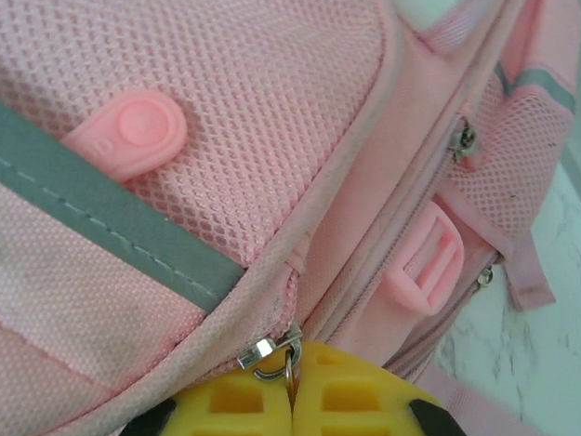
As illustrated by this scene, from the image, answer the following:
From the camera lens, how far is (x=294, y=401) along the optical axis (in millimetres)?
64

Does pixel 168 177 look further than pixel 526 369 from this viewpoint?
No

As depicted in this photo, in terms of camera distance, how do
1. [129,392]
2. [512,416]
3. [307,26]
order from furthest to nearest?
[512,416]
[307,26]
[129,392]

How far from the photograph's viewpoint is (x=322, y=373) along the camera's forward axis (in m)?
0.073

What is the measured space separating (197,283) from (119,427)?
0.026m

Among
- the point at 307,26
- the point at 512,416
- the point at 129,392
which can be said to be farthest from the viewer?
the point at 512,416

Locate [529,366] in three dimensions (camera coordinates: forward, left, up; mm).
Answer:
(197, -131, -81)

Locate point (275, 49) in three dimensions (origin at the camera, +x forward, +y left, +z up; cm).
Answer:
(7.7, 0.3, 3.5)

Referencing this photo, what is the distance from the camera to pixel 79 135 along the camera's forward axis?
0.207 ft

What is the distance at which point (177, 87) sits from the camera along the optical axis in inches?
2.73

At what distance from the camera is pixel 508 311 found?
0.202 meters

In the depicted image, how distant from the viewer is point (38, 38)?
0.063 m

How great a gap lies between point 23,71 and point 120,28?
1.8 cm

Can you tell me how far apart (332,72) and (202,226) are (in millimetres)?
43

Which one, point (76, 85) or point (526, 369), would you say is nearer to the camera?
point (76, 85)

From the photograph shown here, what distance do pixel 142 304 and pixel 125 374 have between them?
12mm

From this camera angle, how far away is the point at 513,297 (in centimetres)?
20.4

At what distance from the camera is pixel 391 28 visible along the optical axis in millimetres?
88

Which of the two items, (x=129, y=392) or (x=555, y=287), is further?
(x=555, y=287)

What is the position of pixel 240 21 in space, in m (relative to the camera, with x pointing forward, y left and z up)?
(0.076, 0.010, 0.041)

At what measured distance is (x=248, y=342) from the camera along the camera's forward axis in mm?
71
